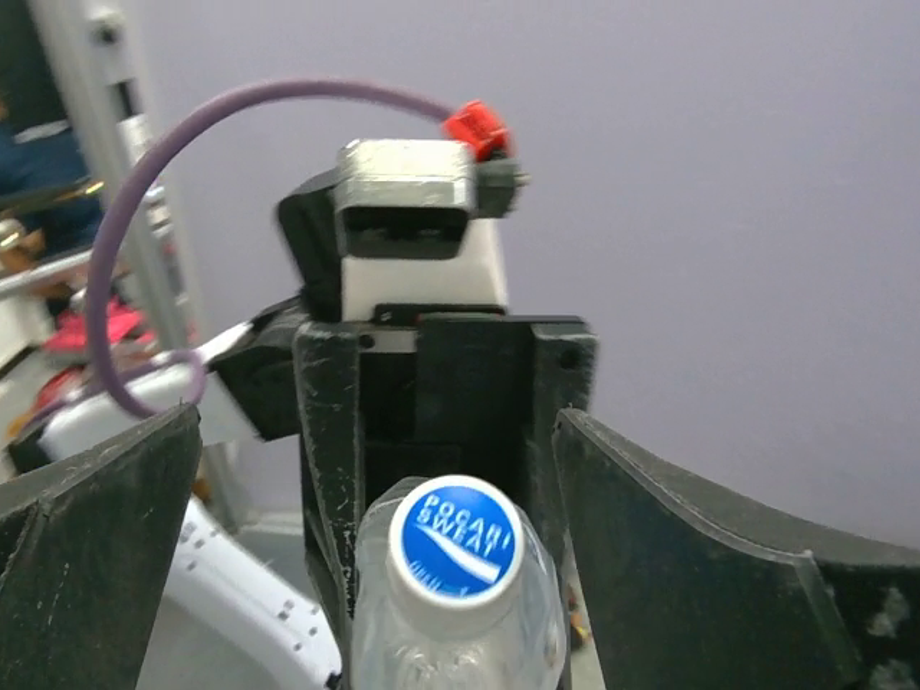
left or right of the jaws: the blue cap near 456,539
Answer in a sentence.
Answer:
The answer is right.
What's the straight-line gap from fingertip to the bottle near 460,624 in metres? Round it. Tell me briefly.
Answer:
0.05 m in a straight line.
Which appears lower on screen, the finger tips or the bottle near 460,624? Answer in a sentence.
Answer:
In the shot, the bottle near 460,624 appears lower than the finger tips.
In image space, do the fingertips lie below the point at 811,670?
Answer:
No.
